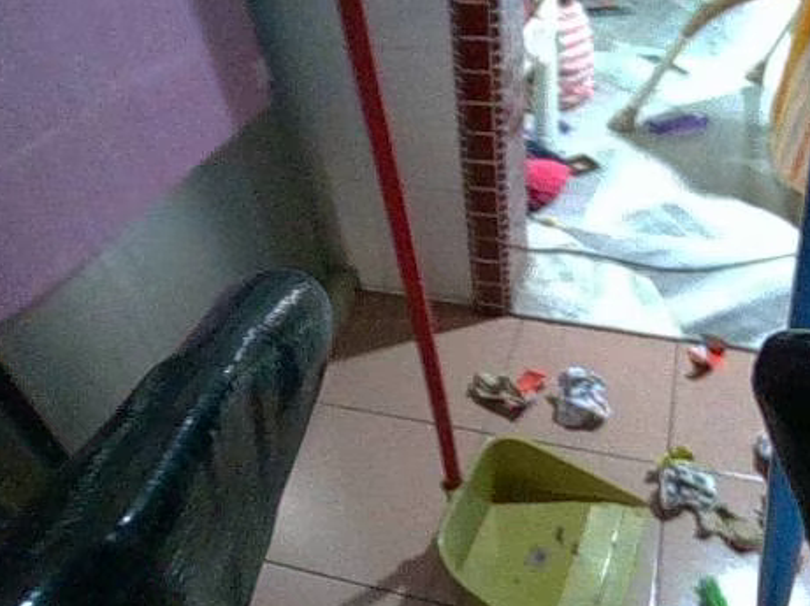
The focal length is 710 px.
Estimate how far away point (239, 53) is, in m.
0.989
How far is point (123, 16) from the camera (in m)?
0.782
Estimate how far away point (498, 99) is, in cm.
110.6
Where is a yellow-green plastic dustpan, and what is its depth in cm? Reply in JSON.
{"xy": [550, 552], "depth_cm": 98.4}
